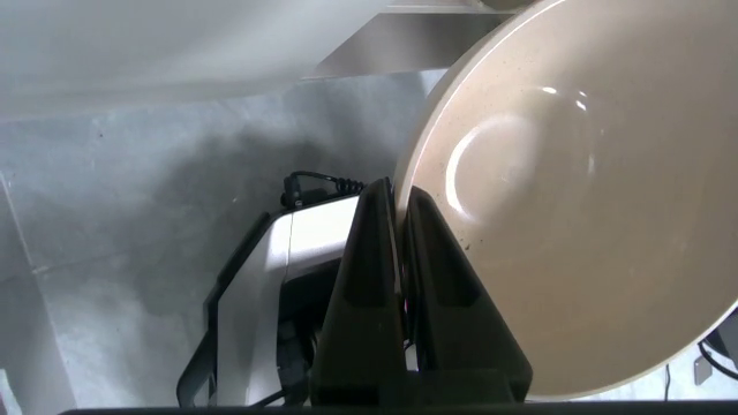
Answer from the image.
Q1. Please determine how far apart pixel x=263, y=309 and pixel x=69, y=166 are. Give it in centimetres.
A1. 39.2 centimetres

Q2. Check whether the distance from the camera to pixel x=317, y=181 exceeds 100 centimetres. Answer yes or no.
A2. no

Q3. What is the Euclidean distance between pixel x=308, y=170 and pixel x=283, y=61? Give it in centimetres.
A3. 34.4 centimetres

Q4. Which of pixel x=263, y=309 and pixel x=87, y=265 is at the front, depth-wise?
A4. pixel x=263, y=309

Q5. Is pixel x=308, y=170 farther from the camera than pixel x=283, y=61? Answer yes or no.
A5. yes

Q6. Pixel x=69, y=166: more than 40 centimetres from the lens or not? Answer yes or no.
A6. yes

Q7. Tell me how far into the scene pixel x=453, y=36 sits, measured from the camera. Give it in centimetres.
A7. 73.9 centimetres

